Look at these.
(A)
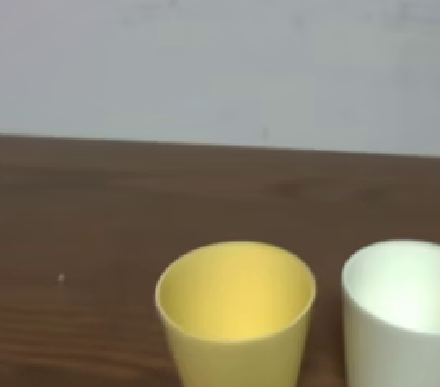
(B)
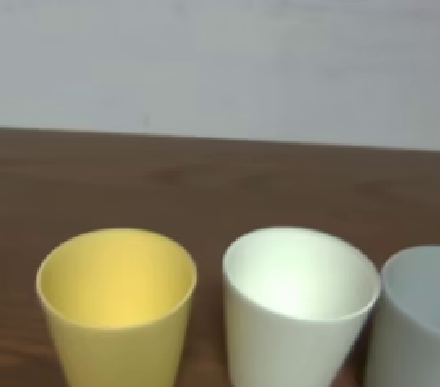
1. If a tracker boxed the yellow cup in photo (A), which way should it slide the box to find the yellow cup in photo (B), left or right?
left
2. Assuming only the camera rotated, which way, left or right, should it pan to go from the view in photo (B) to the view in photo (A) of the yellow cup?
left
